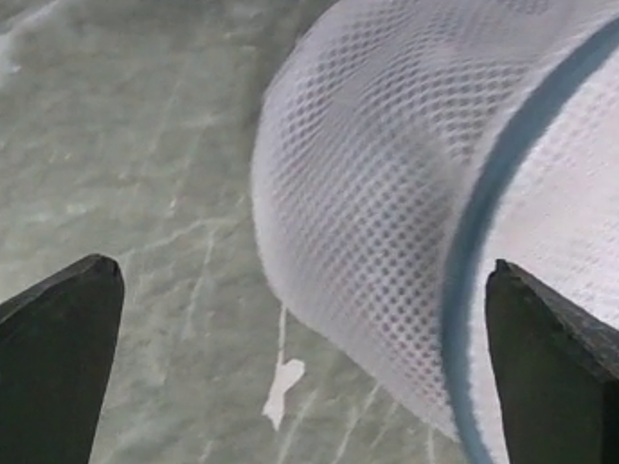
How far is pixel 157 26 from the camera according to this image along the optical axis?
28.5cm

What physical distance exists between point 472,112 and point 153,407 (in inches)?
7.62

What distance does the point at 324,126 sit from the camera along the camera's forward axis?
0.255m

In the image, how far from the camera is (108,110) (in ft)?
0.939

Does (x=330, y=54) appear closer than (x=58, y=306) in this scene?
No

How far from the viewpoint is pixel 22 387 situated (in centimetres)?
10.5

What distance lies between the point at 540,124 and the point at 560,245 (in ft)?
0.148

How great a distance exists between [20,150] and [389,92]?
13.6 cm

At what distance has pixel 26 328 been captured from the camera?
106mm

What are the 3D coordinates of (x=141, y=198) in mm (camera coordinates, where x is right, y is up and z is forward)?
(-64, 13, 300)

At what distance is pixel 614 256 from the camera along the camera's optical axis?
0.781 ft

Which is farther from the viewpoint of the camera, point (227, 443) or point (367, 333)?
point (227, 443)

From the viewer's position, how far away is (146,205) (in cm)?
30.2

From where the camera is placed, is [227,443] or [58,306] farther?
[227,443]

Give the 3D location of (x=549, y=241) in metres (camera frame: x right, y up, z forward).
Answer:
(0.066, -0.003, 0.213)

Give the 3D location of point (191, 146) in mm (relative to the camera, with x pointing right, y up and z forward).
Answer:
(-46, 33, 302)

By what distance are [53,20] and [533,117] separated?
0.173 metres

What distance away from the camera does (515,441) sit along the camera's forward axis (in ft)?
0.411

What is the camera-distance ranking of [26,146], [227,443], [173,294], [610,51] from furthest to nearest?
[227,443] → [173,294] → [26,146] → [610,51]

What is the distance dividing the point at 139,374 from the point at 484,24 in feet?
0.633

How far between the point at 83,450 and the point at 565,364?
78 millimetres

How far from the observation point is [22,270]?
0.291 metres

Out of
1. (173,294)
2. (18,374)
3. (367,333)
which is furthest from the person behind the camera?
(173,294)
